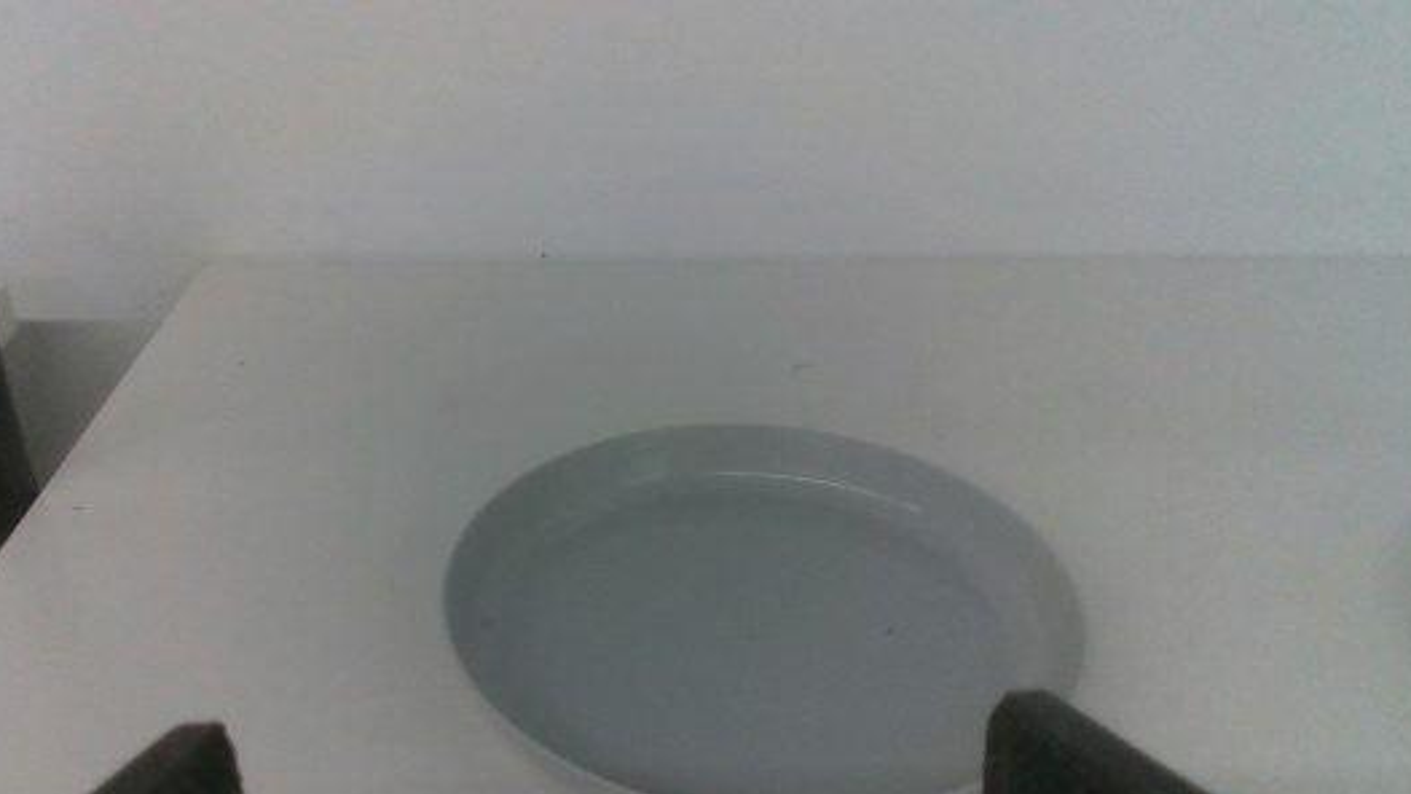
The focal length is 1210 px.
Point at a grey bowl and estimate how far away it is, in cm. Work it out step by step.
Pixel: (757, 607)
Edge pixels: (452, 634), (1082, 634)
Size in the image = 1082 - 452 = 630 px
Physical size ~ 18.5 cm
Distance = focal length * physical size / size in the image = 1210 * 18.5 / 630 = 35.5 cm
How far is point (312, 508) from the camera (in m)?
0.441
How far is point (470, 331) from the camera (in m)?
0.571
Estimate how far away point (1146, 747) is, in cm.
33.3
